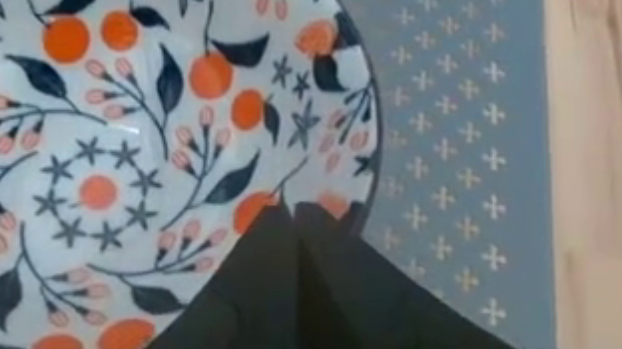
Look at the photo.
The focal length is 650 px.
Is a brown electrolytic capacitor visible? No.
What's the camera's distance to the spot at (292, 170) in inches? 6 inches.
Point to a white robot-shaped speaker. White robot-shaped speaker not visible.
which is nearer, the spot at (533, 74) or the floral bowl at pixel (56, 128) The floral bowl at pixel (56, 128).
